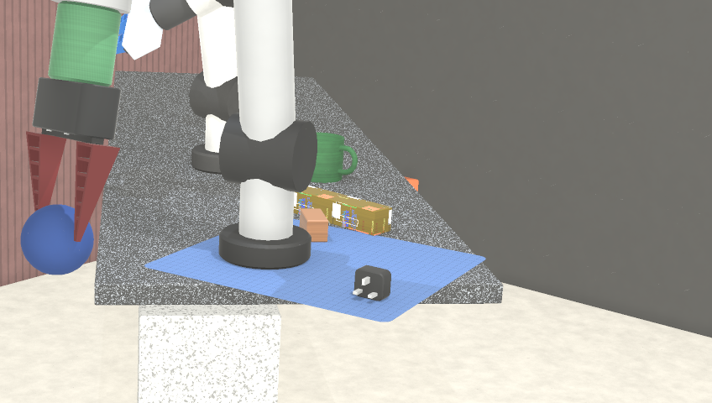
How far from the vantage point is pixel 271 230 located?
1653 mm

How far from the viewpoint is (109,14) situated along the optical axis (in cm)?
113.1

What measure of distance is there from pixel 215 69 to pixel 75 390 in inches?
64.54

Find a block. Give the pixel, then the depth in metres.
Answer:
[314,224], 1.777 metres

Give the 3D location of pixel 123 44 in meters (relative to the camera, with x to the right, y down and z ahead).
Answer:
(-0.360, -0.243, 1.847)

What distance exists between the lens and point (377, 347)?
3941mm

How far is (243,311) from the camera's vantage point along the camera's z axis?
3056 mm

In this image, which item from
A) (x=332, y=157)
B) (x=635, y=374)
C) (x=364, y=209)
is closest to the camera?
(x=364, y=209)

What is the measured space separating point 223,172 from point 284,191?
0.287ft

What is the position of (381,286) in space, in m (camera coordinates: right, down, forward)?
(0.033, 0.109, 1.532)

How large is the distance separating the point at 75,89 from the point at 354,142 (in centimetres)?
143.3

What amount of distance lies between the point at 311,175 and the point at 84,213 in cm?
59.3

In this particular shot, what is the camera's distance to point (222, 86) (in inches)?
84.44

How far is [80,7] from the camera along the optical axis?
1.119 meters

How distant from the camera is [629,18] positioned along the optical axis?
4203 mm

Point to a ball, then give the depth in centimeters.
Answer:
(54, 240), 112.6 centimeters

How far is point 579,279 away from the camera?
14.731 ft

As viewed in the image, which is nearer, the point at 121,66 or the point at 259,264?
the point at 259,264

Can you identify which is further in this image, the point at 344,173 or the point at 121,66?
the point at 121,66
